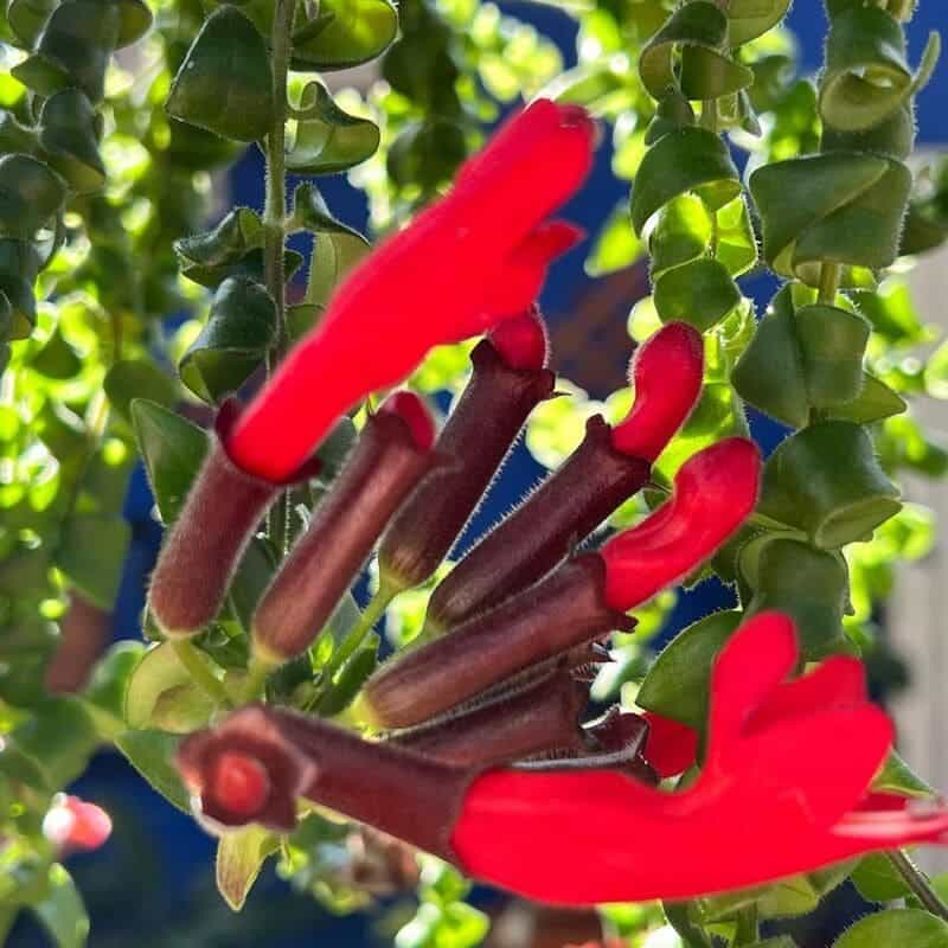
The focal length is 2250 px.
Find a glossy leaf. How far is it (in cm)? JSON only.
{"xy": [225, 79], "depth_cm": 25.7}
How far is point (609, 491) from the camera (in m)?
0.235
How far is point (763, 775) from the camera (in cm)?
18.8
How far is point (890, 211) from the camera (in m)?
0.245
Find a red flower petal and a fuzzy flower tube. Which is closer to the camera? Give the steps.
Red flower petal: at (661, 390), depth ≈ 23.2 cm
Fuzzy flower tube: at (380, 341), depth ≈ 19.5 cm
Depths: 19.5 < 23.2
Closer to the camera: fuzzy flower tube
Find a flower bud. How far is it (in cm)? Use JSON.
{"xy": [578, 484], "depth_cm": 23.5}
